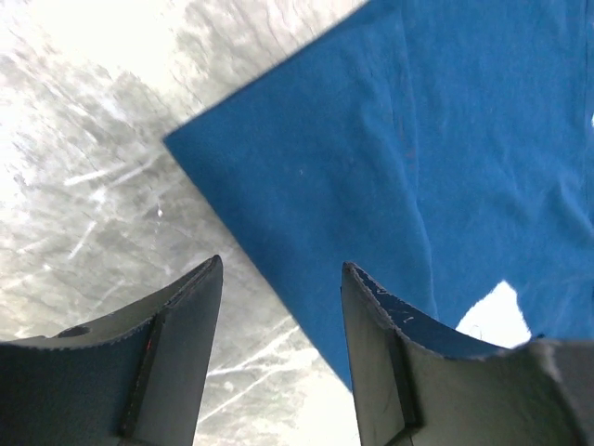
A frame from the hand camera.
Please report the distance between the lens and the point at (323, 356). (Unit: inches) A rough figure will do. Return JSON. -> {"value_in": 10}
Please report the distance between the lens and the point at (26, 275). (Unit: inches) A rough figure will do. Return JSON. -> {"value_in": 6}
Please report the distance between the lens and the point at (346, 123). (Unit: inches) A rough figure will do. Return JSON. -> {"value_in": 8}
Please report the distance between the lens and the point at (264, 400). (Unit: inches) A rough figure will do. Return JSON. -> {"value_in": 10}
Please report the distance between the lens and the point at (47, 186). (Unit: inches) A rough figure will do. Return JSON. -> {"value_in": 6}
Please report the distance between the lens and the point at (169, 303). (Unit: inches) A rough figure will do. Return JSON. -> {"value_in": 4}
